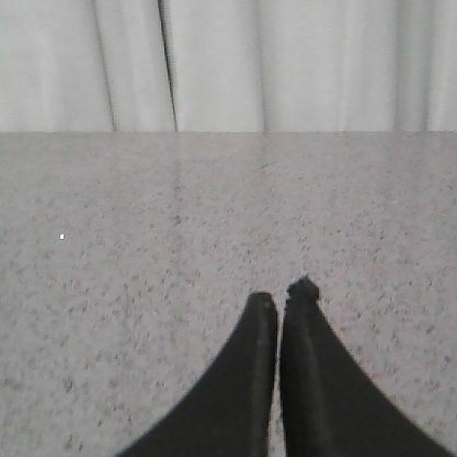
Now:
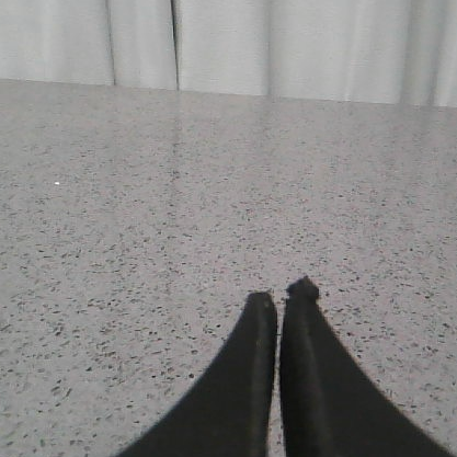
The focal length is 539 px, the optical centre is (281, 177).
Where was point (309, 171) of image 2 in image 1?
[308, 207]
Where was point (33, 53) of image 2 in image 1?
[33, 105]
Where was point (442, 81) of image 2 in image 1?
[434, 107]
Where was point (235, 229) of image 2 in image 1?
[236, 272]
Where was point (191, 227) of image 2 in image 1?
[193, 273]
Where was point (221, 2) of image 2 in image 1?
[214, 45]
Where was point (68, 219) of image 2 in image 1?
[74, 272]
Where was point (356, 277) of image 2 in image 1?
[357, 313]
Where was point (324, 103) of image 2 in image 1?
[320, 135]
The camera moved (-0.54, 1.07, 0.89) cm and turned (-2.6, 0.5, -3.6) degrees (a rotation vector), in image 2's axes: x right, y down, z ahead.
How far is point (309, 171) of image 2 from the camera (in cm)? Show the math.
Same point in image 1: (308, 207)
Lens distortion: small
With the camera's turn undone = (308, 207) rotated by (2.6, -0.5, 3.6) degrees = (302, 184)
Parallax in y = 184 - 171 = 13 px
Pixels from centre = 184 - 177 = 7 px
Depth = (focal length · move down - pixels from centre · move ahead) / parallax = (539 · 1.07 - 7 · 0.89) / 13 = (576.73 - 6.23) / 13 = 570.5 / 13 = 43.9 cm
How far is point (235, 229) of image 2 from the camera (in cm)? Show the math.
Same point in image 1: (236, 272)
Lens distortion: small
With the camera's turn undone = (236, 272) rotated by (2.6, -0.5, 3.6) degrees = (227, 244)
Parallax in y = 244 - 229 = 15 px
Pixels from centre = 244 - 177 = 67 px
Depth = (focal length · move down - pixels from centre · move ahead) / parallax = (539 · 1.07 - 67 · 0.89) / 15 = (576.73 - 59.63) / 15 = 517.1 / 15 = 34.5 cm
